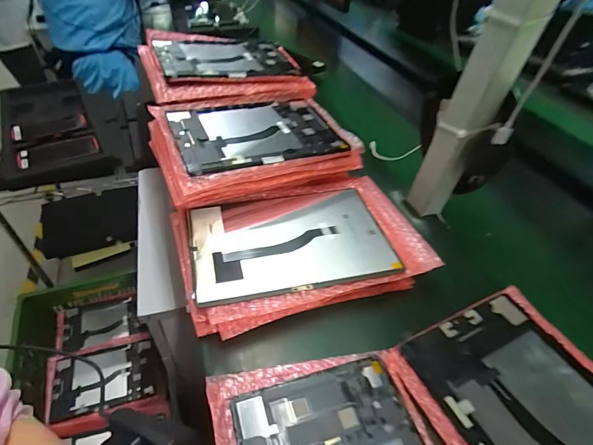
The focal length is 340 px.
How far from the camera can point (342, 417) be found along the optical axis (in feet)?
1.060

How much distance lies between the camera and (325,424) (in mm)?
317

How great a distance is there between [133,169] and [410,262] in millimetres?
665

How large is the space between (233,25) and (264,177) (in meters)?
0.795

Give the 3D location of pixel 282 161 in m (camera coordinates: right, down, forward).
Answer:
(-0.021, -0.086, 0.470)

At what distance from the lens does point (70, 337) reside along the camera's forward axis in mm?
918

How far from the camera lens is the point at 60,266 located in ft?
3.394

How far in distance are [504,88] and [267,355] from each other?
40.8cm

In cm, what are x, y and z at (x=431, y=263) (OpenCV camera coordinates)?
(16.2, 4.9, 42.4)

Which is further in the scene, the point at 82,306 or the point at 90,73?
the point at 90,73

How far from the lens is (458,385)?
346 mm

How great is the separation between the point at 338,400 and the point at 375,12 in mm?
1773

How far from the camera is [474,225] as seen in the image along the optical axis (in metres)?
0.542

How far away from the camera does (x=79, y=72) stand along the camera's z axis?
3.738 feet

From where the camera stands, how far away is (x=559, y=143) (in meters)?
0.874

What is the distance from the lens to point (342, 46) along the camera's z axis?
125.3cm

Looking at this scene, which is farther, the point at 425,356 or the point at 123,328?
the point at 123,328

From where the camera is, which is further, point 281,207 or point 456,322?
point 281,207

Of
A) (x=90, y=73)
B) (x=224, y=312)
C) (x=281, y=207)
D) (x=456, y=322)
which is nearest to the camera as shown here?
(x=224, y=312)

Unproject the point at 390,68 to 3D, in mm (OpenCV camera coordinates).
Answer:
(346, -577, 1289)

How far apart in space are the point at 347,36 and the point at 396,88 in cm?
28.7

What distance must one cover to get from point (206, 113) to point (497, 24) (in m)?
0.393

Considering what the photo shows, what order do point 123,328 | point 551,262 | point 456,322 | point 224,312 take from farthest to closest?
point 123,328 → point 551,262 → point 456,322 → point 224,312
